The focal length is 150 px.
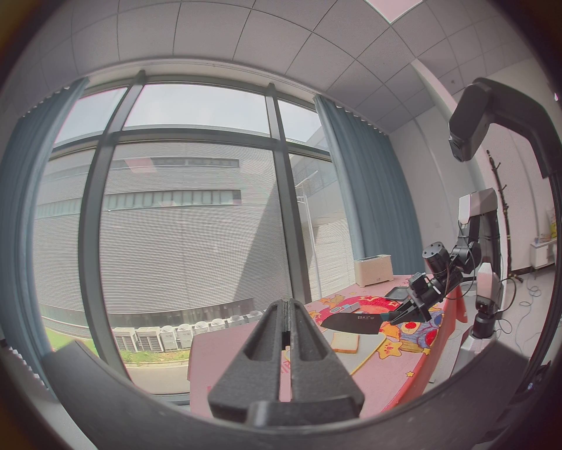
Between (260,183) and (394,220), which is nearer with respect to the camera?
(260,183)

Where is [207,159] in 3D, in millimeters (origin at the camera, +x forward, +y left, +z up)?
(1062, 566, 505)

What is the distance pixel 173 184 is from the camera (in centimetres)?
92.2

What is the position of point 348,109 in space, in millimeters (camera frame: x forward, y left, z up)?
(1851, -1013, 1733)

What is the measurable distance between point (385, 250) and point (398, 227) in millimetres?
551

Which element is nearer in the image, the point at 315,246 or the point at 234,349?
the point at 234,349

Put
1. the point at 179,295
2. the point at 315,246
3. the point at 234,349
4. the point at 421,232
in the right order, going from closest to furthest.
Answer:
1. the point at 234,349
2. the point at 179,295
3. the point at 315,246
4. the point at 421,232

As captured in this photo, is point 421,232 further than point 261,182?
Yes

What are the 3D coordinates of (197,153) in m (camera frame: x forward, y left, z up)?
(1.028, 0.648, 0.545)

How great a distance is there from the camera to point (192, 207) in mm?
963

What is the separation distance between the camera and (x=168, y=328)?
2.423 ft

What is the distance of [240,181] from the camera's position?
1.156 m

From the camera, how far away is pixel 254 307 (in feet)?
3.377

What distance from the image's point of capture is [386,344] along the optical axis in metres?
0.298

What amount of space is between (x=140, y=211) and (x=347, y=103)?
2.769 m

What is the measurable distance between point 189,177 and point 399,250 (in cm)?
233.9

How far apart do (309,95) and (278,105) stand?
0.617 meters

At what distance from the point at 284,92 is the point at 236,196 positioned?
61.92 inches

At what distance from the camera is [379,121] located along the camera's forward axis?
211.3cm

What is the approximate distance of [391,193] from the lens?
1.781m

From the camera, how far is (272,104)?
1.377 metres

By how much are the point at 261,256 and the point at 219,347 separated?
74.5 cm

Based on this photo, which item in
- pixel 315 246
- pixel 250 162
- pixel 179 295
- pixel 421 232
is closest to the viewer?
pixel 179 295
